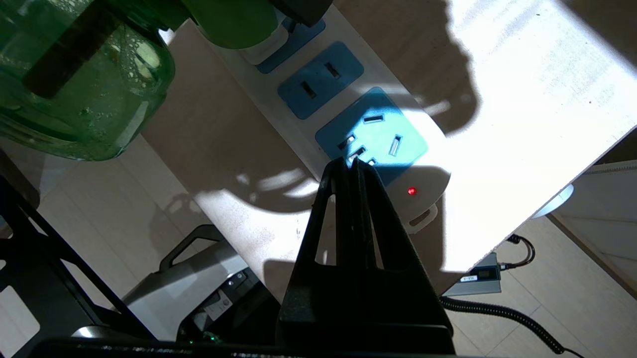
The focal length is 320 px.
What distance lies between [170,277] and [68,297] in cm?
40.0

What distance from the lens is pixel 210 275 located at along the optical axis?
659mm

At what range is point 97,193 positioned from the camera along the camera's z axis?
1.037 metres

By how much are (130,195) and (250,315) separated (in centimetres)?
60.1

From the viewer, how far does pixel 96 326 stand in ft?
0.954

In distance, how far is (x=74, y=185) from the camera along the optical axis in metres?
1.061

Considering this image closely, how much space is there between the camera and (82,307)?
295 mm

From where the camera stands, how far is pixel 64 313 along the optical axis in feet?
0.974

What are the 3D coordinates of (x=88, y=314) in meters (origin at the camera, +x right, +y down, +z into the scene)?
(-0.218, 0.126, 0.294)

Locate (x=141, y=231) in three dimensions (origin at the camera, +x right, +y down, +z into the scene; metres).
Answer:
(-0.568, 0.165, 0.999)

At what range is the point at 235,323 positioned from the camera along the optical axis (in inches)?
27.66

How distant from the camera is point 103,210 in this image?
1.031 meters

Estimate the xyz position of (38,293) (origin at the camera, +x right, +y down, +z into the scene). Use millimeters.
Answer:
(-272, 109, 301)

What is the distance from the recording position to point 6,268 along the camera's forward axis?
0.302 m
